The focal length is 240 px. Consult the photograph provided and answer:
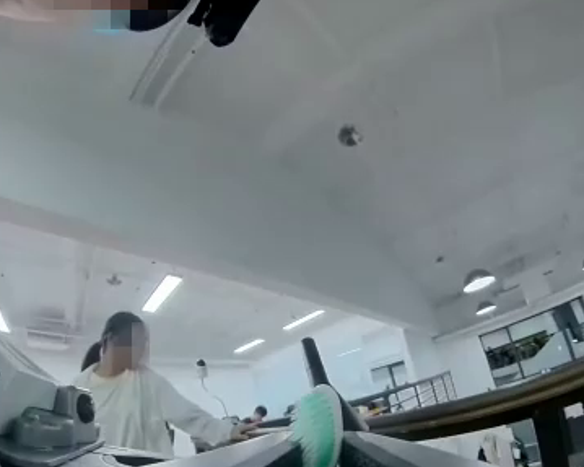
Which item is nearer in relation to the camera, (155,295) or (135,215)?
(135,215)

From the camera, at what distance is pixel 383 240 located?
12.951 ft

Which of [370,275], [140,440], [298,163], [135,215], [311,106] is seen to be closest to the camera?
[140,440]

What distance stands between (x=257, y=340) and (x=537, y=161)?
648.5cm

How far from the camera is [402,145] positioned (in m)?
2.75

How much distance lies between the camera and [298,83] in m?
2.21

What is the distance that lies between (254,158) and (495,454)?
8.12 meters

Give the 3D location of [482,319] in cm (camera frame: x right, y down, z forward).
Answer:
(475.9, 190.7, 478.1)

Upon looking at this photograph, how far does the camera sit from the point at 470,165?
9.566ft

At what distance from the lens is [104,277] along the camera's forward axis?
374.6cm

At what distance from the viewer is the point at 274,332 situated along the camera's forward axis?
5.57m

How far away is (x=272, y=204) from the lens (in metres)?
2.60

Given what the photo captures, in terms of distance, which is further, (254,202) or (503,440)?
(503,440)

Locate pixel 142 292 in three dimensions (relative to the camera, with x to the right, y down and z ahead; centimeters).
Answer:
(-285.1, 95.3, 430.1)

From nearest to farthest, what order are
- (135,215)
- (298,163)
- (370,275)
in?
(135,215) → (298,163) → (370,275)

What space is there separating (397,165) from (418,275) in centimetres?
284.1

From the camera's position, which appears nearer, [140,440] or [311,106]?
[140,440]

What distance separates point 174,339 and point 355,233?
15.168 feet

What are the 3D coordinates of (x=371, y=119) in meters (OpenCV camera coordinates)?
(0.785, -1.219, 2.509)

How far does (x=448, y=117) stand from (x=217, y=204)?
8.477ft

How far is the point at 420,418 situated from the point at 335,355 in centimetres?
519.7

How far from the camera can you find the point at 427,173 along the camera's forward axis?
9.963 feet

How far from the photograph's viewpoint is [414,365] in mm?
4205
